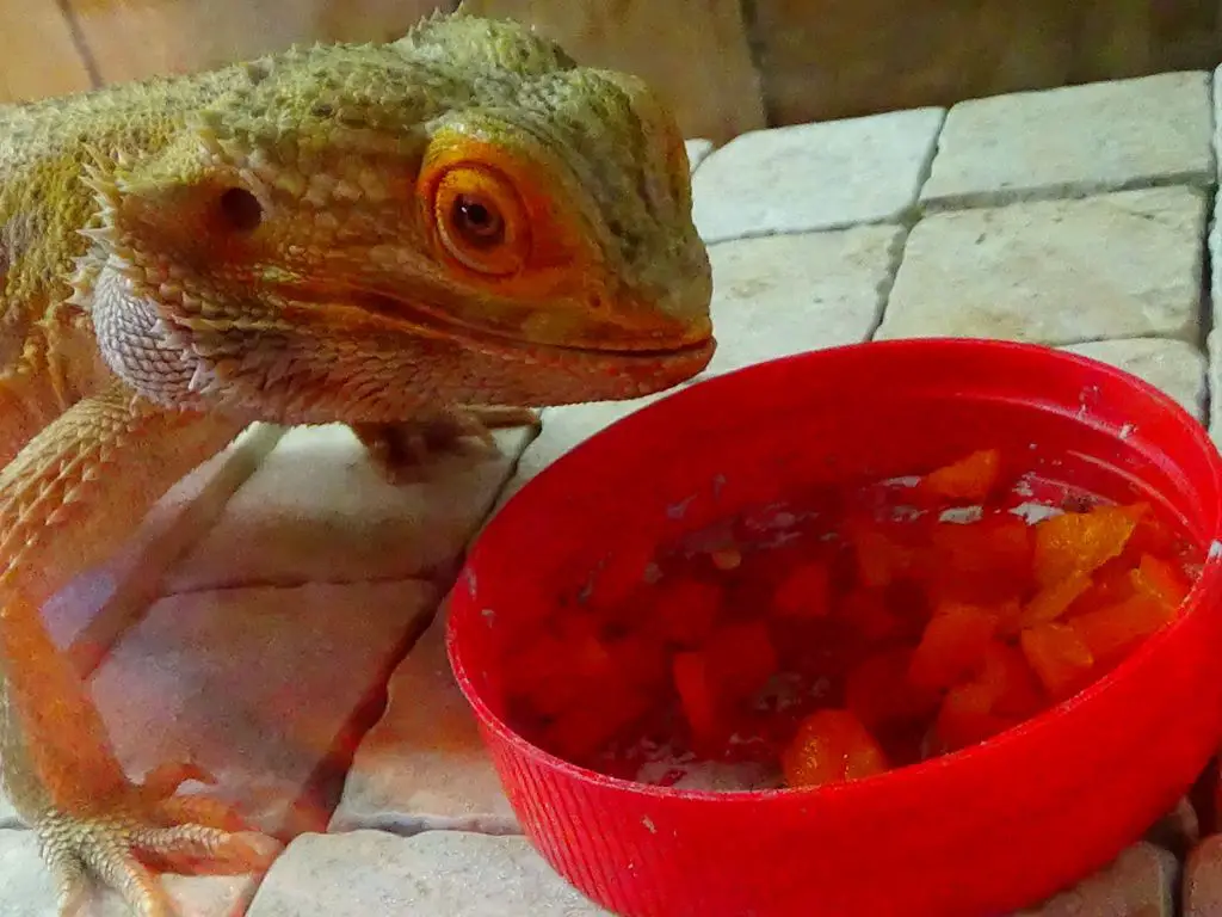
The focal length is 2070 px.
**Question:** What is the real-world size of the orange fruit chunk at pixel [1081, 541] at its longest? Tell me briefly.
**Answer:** close to 0.4 in

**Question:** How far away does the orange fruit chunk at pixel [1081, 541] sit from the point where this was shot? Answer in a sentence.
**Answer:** That's 7.3 in.

